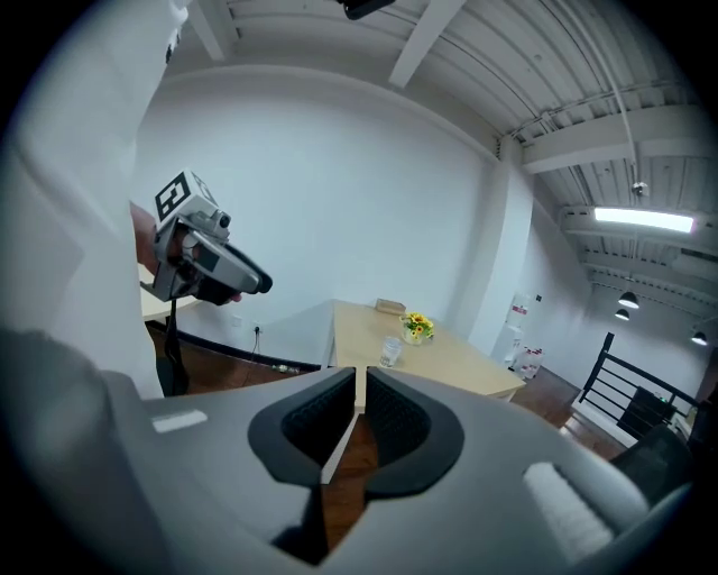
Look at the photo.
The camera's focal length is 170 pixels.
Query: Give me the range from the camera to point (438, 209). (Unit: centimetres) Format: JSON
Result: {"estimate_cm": 131.2}
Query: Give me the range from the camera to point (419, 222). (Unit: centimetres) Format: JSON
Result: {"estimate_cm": 131.4}
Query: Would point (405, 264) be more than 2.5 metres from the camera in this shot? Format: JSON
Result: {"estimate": false}
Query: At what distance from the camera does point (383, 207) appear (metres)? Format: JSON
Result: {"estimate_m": 1.242}
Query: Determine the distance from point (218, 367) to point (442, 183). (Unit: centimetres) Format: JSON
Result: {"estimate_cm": 248.8}
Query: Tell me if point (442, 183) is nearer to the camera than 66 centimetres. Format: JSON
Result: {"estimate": false}
